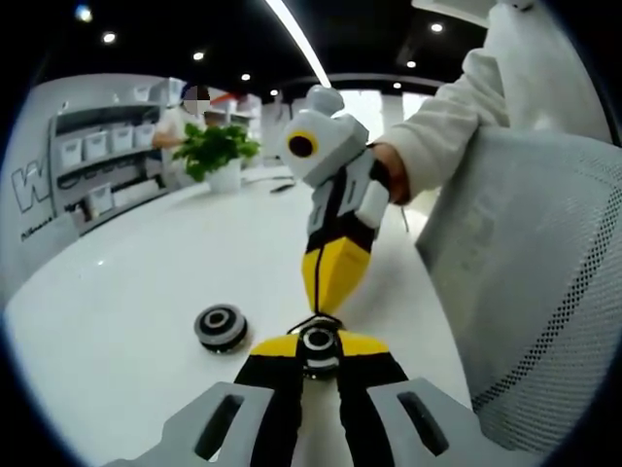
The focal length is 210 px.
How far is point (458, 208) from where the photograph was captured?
0.725 feet

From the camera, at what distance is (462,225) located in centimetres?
21.3

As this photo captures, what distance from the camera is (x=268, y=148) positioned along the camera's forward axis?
438.9 cm

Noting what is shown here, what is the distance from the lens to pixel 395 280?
0.202 metres

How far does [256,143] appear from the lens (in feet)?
2.331

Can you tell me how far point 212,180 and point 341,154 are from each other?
718 millimetres

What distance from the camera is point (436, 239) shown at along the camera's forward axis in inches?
9.96

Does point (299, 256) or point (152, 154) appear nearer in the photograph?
point (299, 256)

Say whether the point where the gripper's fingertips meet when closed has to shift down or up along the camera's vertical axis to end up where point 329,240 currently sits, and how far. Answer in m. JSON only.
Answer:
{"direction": "up", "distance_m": 0.057}

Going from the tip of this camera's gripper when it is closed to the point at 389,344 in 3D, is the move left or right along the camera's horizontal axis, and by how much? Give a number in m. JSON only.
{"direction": "right", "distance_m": 0.051}

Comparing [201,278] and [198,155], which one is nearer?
[201,278]

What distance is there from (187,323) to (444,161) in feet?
1.066

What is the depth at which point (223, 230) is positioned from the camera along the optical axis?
363 mm

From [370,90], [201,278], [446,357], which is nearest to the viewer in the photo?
[446,357]

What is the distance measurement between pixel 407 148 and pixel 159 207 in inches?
34.50

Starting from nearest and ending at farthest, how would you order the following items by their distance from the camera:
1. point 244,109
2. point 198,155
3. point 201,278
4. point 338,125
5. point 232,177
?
point 338,125 < point 201,278 < point 198,155 < point 232,177 < point 244,109

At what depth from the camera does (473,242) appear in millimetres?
190

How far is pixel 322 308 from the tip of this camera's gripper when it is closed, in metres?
0.016

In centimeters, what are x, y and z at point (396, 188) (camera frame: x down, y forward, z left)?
(-5.4, 20.8, -8.8)

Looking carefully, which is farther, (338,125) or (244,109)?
(244,109)

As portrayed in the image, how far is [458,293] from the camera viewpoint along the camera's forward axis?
190 millimetres

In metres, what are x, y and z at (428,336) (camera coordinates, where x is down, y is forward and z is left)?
(0.076, 0.131, -0.088)

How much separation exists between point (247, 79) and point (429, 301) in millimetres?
4711

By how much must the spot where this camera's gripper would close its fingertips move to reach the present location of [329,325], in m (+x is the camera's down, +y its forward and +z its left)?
(0.000, 0.015, -0.006)

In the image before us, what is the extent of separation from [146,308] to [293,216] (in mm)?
309

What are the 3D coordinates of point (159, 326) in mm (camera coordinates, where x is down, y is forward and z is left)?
(84, 142, 148)

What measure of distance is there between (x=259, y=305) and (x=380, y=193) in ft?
0.464
